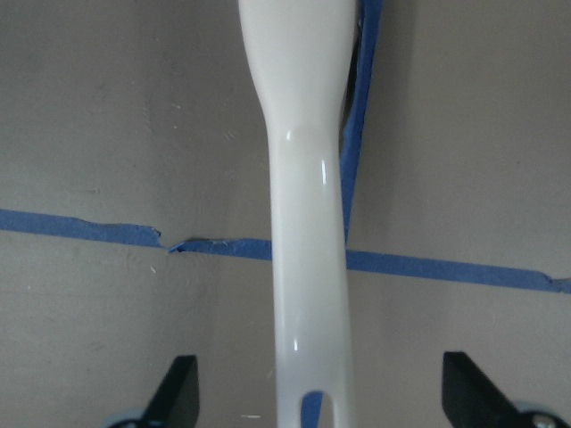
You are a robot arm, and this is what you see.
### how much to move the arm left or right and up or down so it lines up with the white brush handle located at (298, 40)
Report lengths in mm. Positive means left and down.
9, -115

